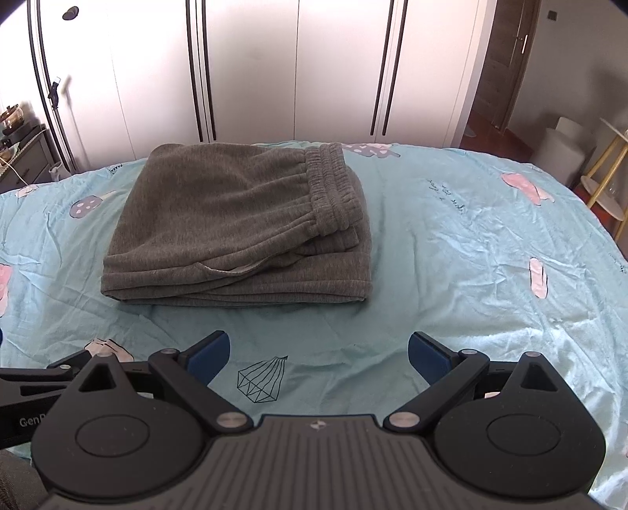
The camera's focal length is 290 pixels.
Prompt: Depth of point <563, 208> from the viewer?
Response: Depth: 554 millimetres.

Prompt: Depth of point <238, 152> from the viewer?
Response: Depth: 450 millimetres.

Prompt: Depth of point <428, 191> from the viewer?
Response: Depth: 538 millimetres.

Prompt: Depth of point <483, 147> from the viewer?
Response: Depth: 1886 millimetres.

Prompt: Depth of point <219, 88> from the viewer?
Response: Depth: 1185 millimetres.

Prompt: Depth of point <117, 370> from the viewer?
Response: Depth: 71 millimetres.

